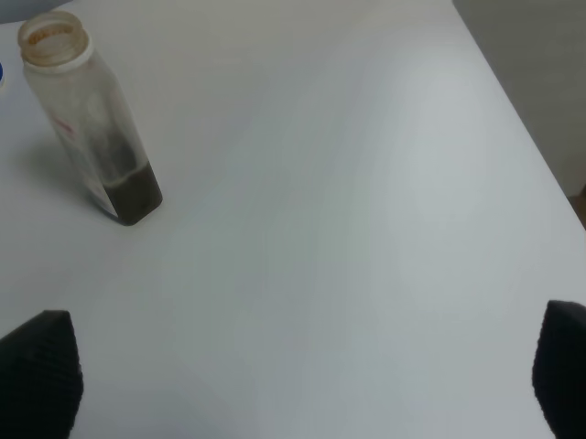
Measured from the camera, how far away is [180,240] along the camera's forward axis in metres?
0.417

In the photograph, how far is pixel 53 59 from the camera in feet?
1.024

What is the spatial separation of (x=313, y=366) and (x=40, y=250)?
0.734 feet

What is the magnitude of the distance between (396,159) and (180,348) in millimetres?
231

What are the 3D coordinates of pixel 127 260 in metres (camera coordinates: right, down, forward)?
(-0.120, 0.027, 0.409)

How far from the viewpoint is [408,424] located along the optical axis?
32.8cm

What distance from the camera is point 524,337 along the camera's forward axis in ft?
1.177

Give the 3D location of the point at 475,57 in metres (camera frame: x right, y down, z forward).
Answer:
(0.179, -0.161, 0.540)

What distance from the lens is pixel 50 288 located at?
39.6 centimetres

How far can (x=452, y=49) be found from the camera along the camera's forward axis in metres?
0.548

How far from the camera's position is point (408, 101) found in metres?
0.504

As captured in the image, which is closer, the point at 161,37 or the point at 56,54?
the point at 56,54

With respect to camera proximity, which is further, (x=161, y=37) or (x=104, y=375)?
(x=161, y=37)

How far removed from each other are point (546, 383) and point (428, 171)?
354mm

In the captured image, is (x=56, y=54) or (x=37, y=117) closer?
(x=56, y=54)

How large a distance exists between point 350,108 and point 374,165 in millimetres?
74

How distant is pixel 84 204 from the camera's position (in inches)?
17.45

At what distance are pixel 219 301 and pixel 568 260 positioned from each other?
0.811ft

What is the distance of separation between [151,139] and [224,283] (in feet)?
0.547

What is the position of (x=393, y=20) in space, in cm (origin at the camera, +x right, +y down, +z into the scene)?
(10.7, -21.2, 58.1)

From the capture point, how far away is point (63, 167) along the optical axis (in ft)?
1.537
